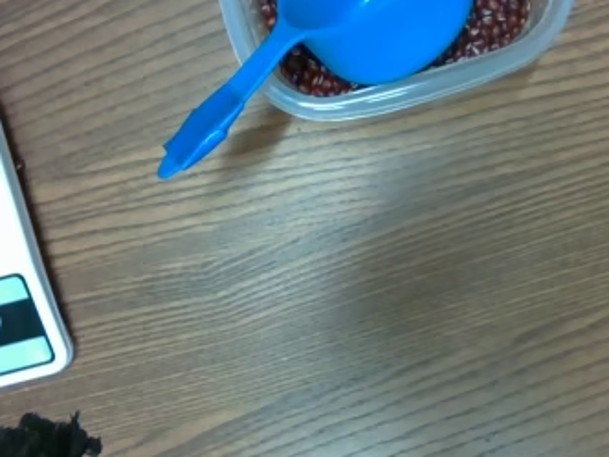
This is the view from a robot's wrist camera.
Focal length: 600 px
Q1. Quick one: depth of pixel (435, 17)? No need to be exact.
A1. Roughly 25 cm from the viewpoint.

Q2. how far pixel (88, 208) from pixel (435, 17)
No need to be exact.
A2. roughly 23 cm

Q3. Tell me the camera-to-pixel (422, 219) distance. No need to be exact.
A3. 34 cm or so.

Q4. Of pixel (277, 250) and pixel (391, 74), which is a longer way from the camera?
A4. Pixel (277, 250), it's more distant.

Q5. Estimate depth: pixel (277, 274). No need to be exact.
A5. About 36 cm from the camera.

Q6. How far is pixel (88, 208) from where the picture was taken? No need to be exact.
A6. It's 37 cm away.

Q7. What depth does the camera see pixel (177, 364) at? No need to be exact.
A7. Roughly 37 cm from the viewpoint.

